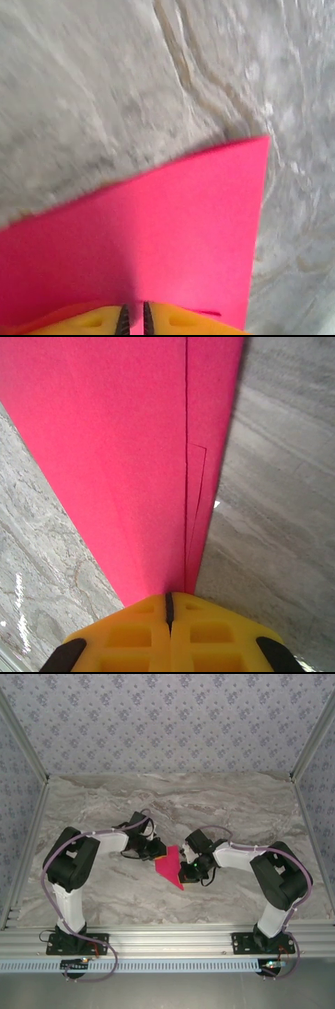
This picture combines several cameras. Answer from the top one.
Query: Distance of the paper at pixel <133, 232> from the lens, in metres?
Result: About 0.084 m.
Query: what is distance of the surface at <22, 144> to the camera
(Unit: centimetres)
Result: About 6.2 cm.
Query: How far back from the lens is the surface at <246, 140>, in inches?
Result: About 4.3 in.
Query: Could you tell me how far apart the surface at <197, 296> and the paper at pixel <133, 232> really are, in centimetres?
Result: About 4.0 cm.
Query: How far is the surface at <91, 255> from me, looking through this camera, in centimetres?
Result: About 7.7 cm.
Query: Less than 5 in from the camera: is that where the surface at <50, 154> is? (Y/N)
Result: Y.
